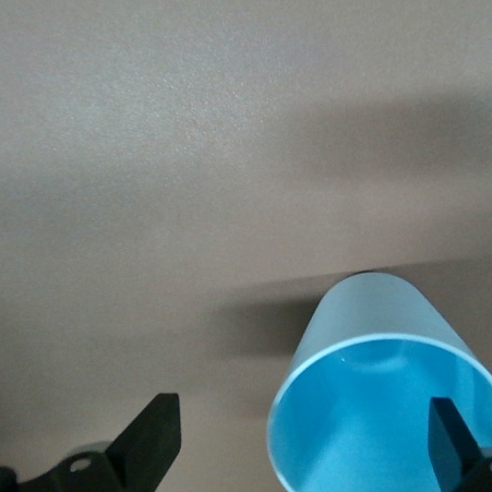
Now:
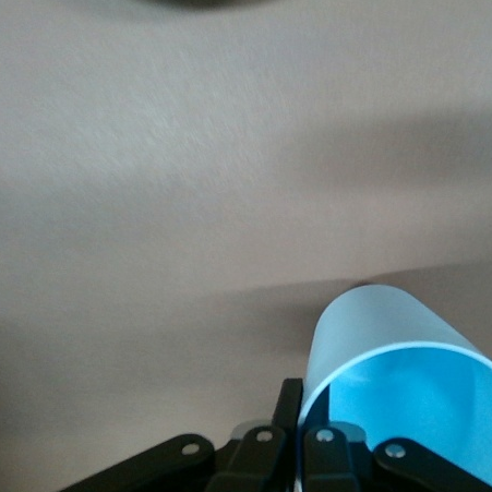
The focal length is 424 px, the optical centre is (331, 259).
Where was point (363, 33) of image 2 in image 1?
out of view
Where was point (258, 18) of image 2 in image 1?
out of view
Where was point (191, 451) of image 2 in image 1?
on the gripper
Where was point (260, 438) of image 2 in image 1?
on the gripper
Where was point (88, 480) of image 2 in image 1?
on the gripper
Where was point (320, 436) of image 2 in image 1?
on the gripper
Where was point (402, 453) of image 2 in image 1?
on the gripper
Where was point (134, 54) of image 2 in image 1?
out of view
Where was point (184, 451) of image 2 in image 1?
on the gripper
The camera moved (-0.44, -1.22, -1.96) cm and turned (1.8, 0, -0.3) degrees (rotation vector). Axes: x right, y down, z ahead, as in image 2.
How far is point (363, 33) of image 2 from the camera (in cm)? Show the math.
Match in image 1: out of view, so can't triangulate
Estimated depth ≈ 18.5 cm
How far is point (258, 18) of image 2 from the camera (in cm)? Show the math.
Match in image 1: out of view, so can't triangulate
Estimated depth ≈ 18.4 cm
